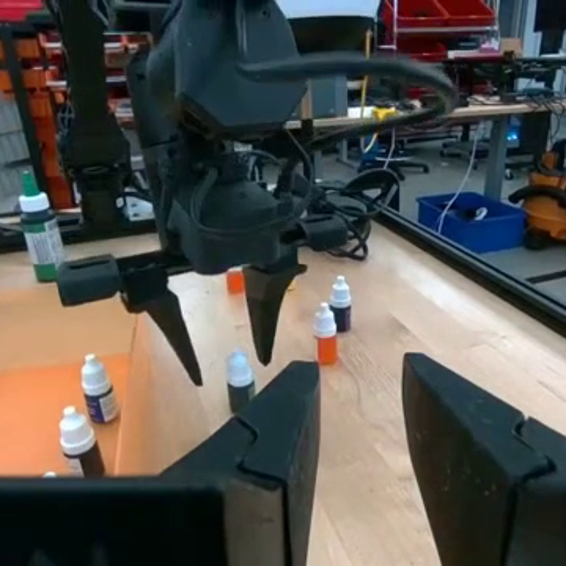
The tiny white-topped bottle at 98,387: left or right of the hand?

My answer: left.

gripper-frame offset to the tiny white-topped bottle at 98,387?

It's 15.4cm to the left, 12.5cm down and 19.5cm forward.

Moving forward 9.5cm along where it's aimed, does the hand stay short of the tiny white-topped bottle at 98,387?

Yes.

